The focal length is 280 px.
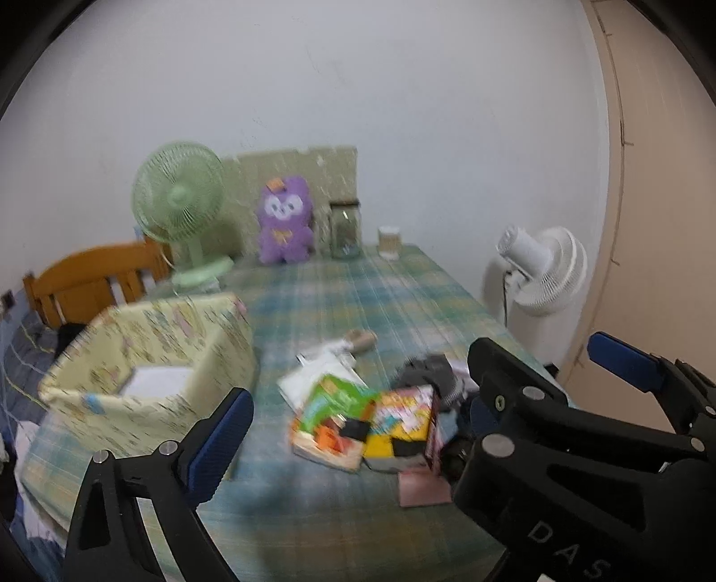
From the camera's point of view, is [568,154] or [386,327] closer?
[386,327]

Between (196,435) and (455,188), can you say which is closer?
(196,435)

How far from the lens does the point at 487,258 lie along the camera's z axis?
0.839m

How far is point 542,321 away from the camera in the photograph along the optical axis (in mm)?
1042

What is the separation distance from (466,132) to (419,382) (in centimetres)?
75.4

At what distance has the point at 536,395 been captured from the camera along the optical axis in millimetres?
64

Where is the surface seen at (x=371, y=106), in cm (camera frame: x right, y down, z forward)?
(2.8, -54.4, 57.5)

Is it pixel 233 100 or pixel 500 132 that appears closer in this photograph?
pixel 233 100

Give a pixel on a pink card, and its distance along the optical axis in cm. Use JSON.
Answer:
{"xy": [423, 488], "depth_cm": 17.7}

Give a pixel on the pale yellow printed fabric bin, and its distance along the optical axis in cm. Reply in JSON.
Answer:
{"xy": [147, 358], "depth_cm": 27.0}

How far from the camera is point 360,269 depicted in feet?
1.955

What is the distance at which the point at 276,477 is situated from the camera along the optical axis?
19.0 cm

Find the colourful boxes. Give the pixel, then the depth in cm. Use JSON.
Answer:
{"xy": [381, 425], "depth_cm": 20.6}

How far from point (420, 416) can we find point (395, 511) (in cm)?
8.0

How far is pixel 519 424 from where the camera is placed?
0.199 ft

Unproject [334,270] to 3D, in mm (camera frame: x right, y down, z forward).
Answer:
(-56, -93, 592)

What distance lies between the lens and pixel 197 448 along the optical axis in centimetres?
6.7

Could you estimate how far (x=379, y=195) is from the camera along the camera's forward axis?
0.702 meters

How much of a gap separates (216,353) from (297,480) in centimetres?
12.0

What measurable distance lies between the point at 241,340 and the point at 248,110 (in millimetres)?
640
